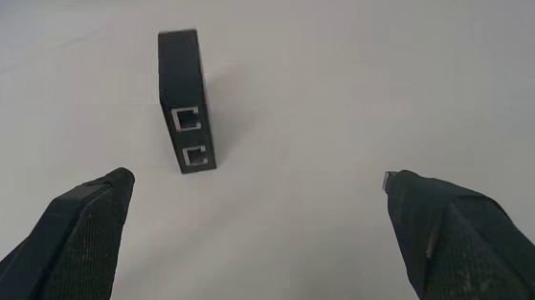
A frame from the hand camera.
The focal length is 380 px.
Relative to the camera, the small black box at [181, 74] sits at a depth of 16.8 cm.
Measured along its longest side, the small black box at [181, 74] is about 7.0 cm.
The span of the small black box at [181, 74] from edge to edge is 2.0 cm.
